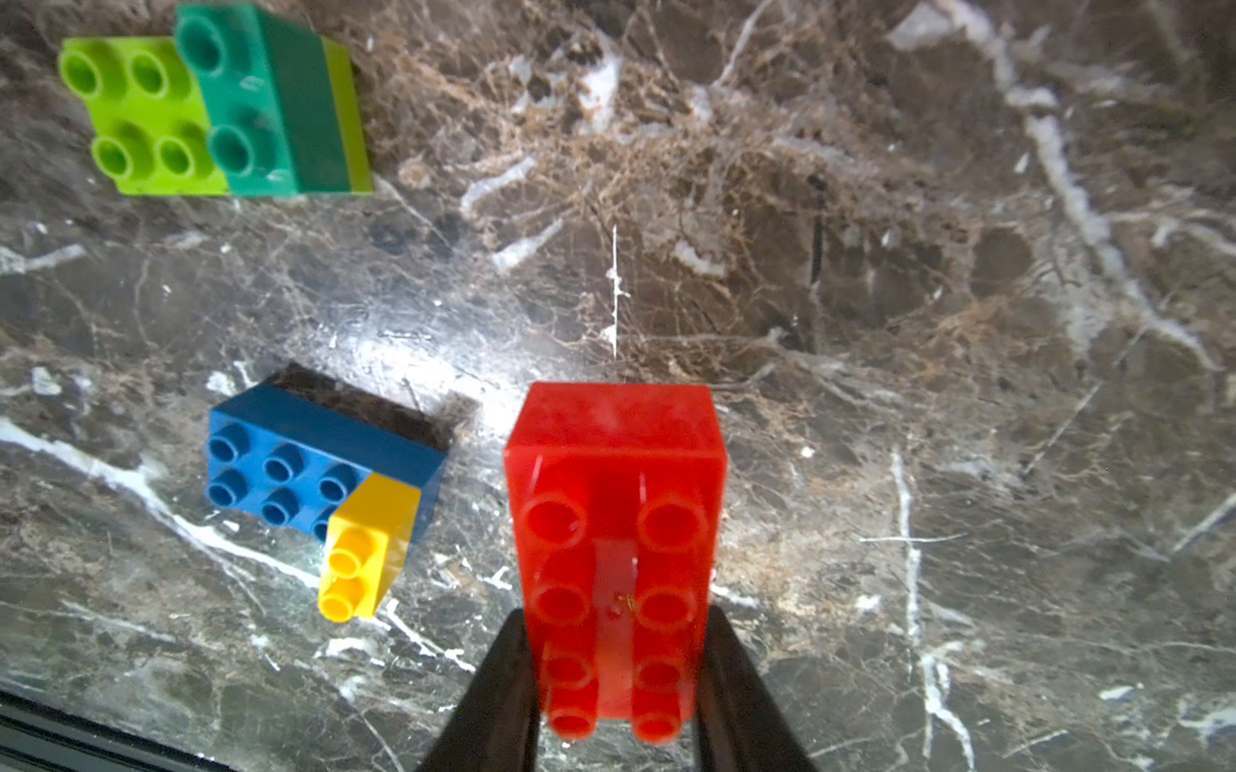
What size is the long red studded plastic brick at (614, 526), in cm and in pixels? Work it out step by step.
True span ≈ 6.4 cm
Endpoints: (610, 718), (617, 384)
Apparent span = √((617 - 610)² + (718 - 384)²) = 334 px
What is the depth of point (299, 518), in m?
0.14
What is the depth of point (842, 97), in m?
0.11
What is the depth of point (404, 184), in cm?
11.9
